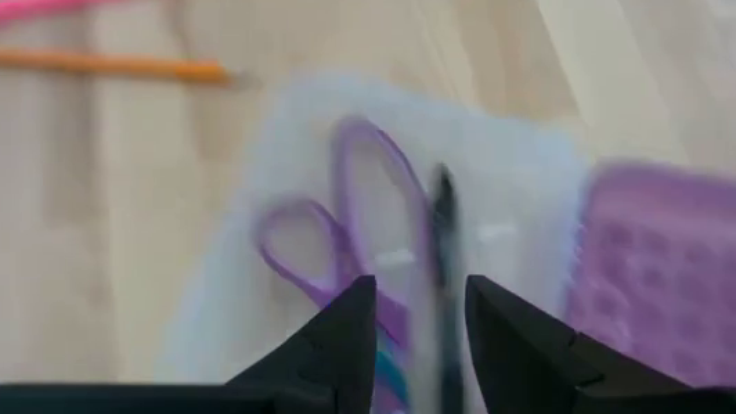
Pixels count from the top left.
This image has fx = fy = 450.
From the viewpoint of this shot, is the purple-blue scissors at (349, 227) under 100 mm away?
No
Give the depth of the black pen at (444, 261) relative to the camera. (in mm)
197 mm
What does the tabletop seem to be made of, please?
Light-coloured wood.
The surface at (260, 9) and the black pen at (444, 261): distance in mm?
165 mm
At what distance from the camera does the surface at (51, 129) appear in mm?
220 mm
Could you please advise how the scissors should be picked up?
Gently, by the handles.
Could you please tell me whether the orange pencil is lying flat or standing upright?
The orange pencil is lying flat on the table.
